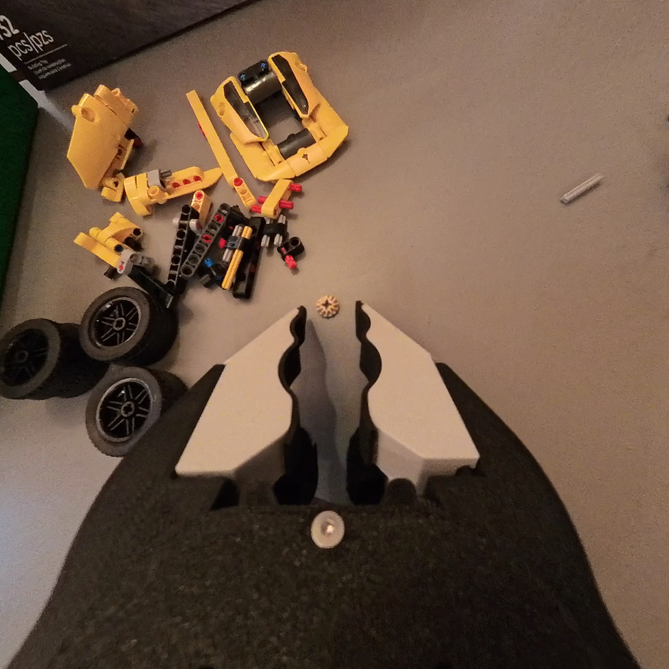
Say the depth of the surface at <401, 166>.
0.179 m, roughly.
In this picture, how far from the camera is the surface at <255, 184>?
0.192 m from the camera.
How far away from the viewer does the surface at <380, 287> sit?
Looks like 0.159 m.
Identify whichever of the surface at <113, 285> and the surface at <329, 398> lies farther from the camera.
The surface at <113, 285> is further.
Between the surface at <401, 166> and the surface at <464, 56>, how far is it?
Straight line: 0.101 m.
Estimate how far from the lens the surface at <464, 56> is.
0.196 m or so.
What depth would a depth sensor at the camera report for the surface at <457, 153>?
Around 0.176 m.
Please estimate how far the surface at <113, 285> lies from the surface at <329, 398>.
I get 0.164 m.
